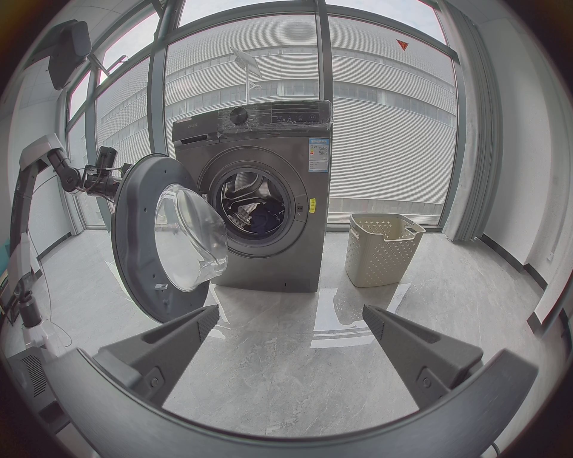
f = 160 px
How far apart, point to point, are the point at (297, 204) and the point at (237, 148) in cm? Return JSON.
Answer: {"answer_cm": 28.9}
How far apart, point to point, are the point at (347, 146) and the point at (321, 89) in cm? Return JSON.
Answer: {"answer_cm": 47.5}
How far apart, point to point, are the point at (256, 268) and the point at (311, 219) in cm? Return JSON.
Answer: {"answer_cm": 35.5}
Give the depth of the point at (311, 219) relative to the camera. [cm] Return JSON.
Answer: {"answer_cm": 57.4}
